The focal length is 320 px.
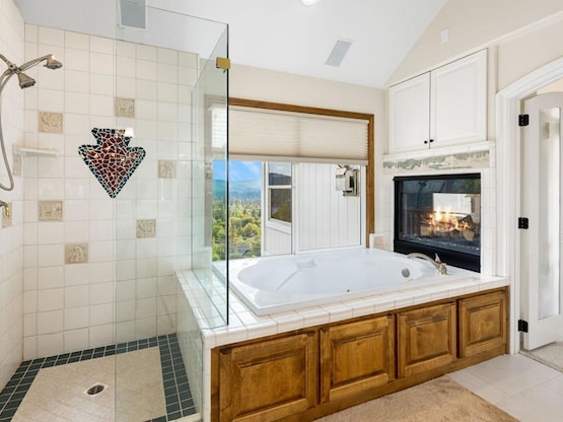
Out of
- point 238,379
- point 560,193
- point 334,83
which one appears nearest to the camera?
point 238,379

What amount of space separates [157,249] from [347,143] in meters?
2.27

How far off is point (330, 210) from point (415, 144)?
3.75 feet

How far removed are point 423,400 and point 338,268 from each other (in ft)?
4.25

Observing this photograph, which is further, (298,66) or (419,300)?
(298,66)

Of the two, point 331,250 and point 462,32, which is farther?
point 331,250

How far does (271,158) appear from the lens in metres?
3.00

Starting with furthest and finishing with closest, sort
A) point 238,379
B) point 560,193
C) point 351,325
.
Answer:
point 560,193 > point 351,325 > point 238,379

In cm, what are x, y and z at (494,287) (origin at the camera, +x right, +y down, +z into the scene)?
(162, 58, 243)

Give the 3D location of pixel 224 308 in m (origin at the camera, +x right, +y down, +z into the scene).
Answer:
(-0.30, 0.52, 1.67)

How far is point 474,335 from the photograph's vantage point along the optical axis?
2314 mm

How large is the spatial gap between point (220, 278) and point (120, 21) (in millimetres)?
1515

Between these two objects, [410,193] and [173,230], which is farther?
[410,193]

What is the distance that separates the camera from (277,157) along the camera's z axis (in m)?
3.03

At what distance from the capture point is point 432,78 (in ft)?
9.67

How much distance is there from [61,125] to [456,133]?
127 inches

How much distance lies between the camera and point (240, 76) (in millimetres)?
2862

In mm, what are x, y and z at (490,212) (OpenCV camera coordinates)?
(1689, 12, 2578)

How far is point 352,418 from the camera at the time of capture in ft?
5.91

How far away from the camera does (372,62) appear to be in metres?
3.16

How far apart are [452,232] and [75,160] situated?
10.8 ft

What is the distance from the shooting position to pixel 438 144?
9.58ft

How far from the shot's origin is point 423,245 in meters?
3.22
